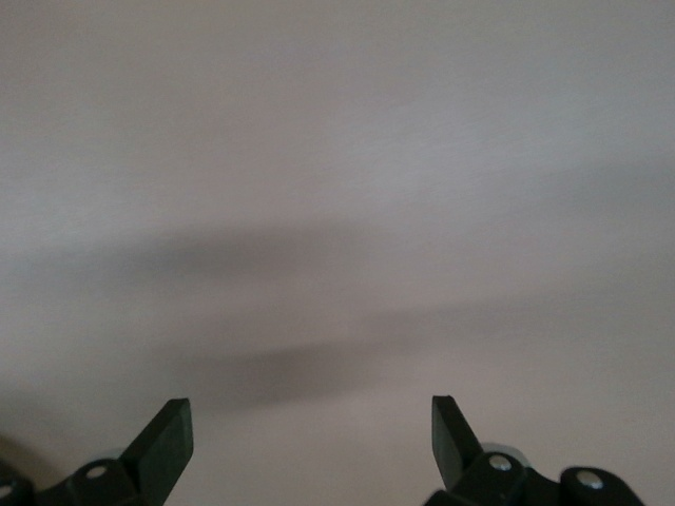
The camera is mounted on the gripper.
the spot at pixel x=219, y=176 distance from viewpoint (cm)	24.8
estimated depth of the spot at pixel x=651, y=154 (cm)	25.1
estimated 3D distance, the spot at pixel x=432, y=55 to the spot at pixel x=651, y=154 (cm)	14.9
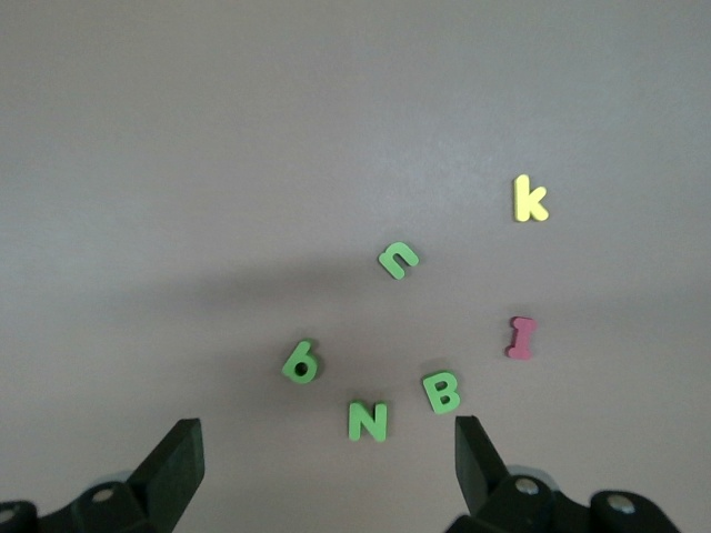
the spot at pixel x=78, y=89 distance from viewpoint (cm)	33.0
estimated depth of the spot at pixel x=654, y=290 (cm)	32.2
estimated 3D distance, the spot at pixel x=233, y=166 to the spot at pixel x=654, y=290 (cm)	33.4
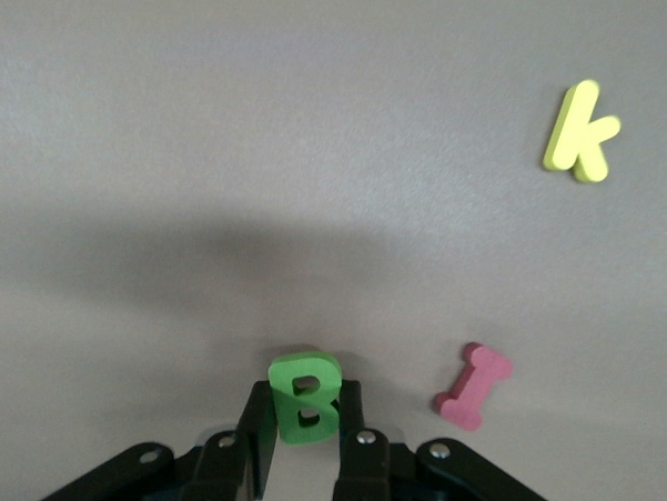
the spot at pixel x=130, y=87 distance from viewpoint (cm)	15.8
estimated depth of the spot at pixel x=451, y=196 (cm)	16.4
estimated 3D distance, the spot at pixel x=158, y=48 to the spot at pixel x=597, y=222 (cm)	18.0
